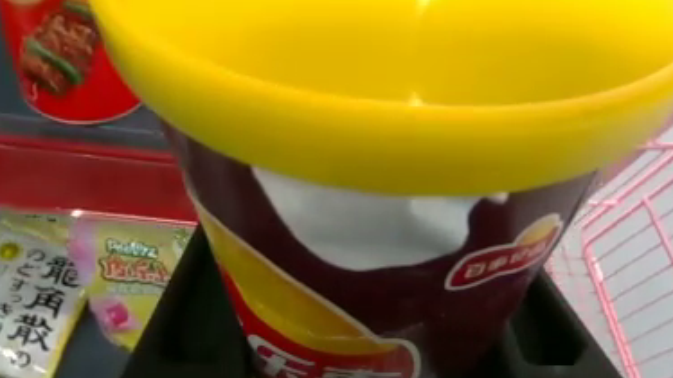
camera range to point x=36, y=153	28.0 centimetres
camera range to point x=9, y=141	27.7 centimetres
camera range to point x=108, y=123	28.5 centimetres
camera range to point x=110, y=346	64.0 centimetres
camera range to point x=47, y=117	28.4 centimetres
camera range to point x=148, y=270	55.4 centimetres
